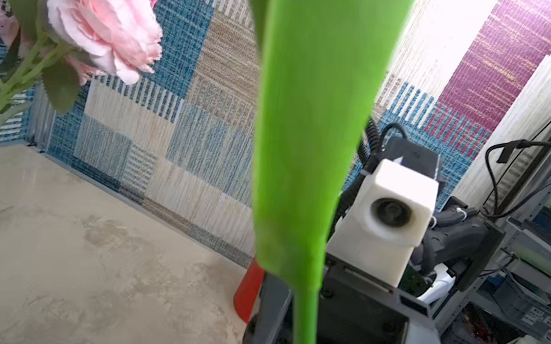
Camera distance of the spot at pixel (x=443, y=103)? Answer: 62.0cm
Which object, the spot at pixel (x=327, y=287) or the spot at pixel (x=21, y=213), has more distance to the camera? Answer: the spot at pixel (x=21, y=213)
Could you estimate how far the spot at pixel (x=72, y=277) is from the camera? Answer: 53.4cm
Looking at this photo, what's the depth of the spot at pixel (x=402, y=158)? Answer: 17.3cm
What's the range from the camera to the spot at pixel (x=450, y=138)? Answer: 63.1cm
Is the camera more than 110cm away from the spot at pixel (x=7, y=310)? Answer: no
